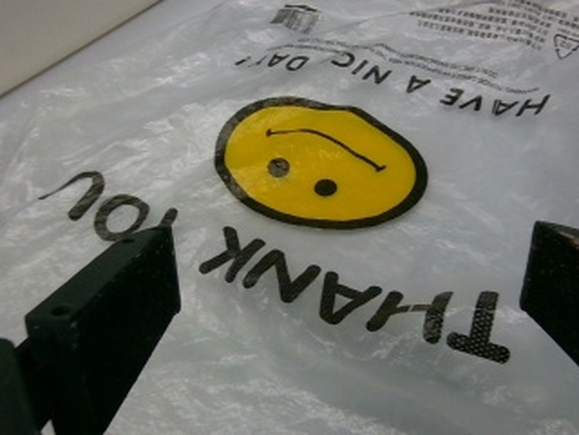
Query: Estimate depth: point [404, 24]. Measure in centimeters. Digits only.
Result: 28.5
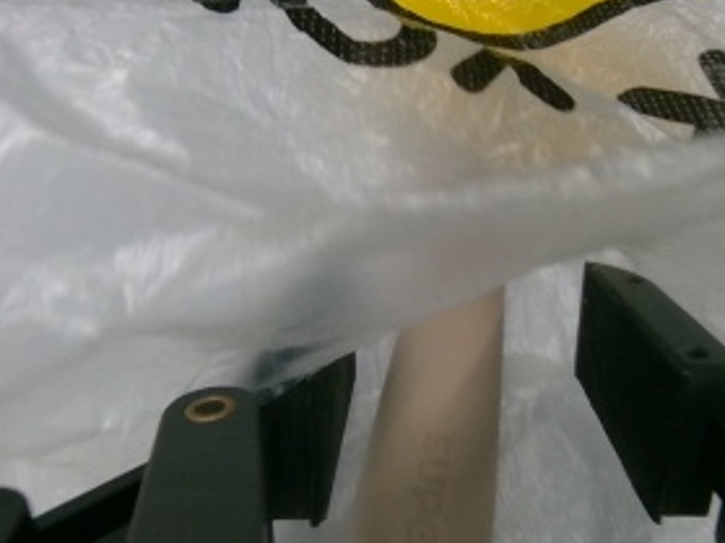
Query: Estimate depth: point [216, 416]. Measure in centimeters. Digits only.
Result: 7.0
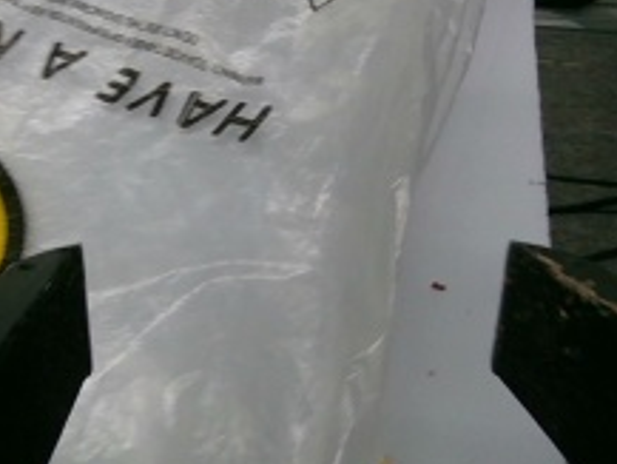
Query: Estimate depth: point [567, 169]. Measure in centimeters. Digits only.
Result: 100.6
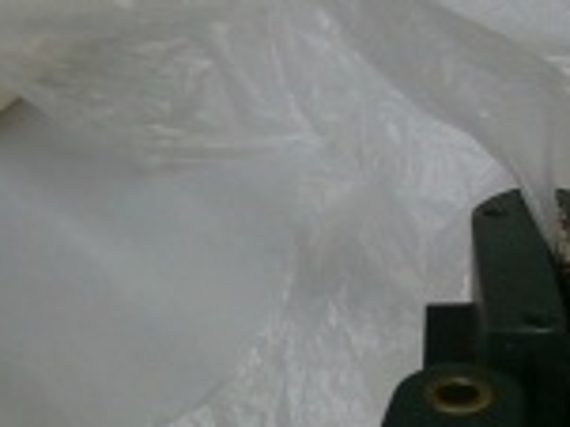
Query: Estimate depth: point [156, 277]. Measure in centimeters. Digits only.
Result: 24.8
